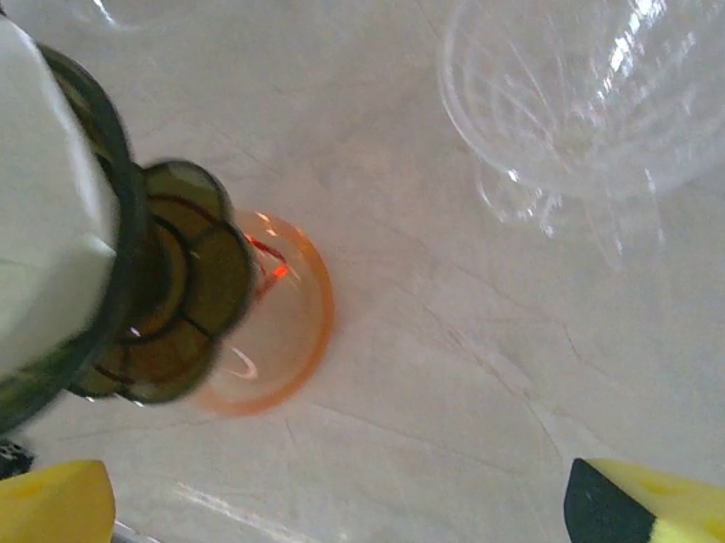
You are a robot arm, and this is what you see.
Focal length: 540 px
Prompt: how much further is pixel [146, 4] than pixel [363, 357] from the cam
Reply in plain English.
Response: Roughly 8.2 centimetres.

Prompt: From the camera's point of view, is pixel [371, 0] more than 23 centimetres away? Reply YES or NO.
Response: YES

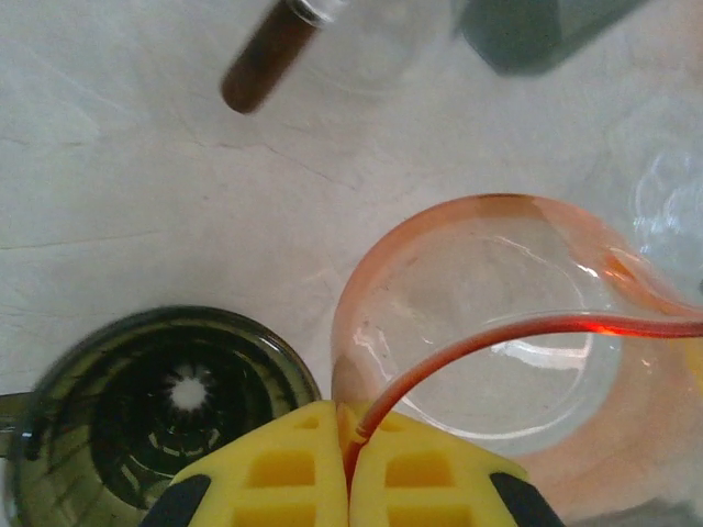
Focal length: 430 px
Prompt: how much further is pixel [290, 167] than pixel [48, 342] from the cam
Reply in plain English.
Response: Roughly 4.0 centimetres.

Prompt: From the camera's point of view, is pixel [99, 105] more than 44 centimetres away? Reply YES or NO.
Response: NO

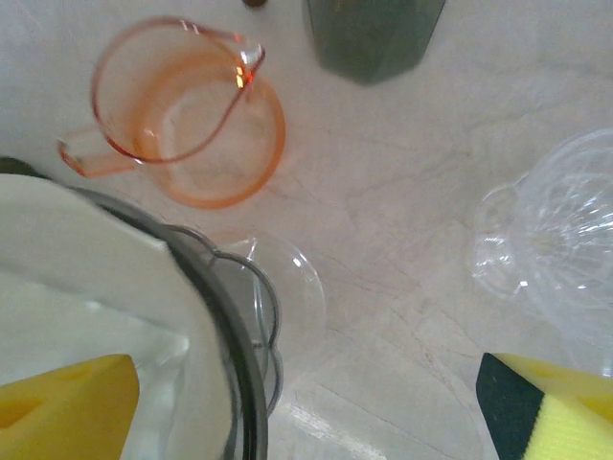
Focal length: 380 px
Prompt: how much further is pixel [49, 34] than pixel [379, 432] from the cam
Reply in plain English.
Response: Roughly 4.0 centimetres.

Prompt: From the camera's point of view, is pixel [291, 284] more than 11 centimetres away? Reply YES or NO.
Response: YES

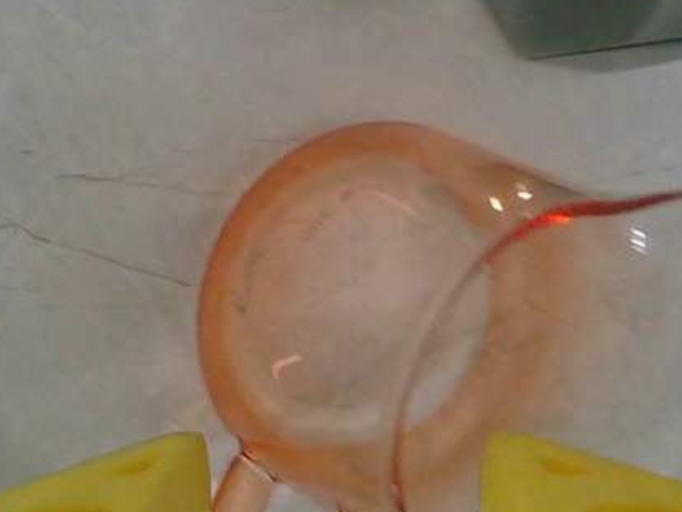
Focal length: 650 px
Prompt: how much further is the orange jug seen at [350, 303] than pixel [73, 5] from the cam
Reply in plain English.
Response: Roughly 4.2 centimetres.

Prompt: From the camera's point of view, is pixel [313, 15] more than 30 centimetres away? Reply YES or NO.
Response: NO

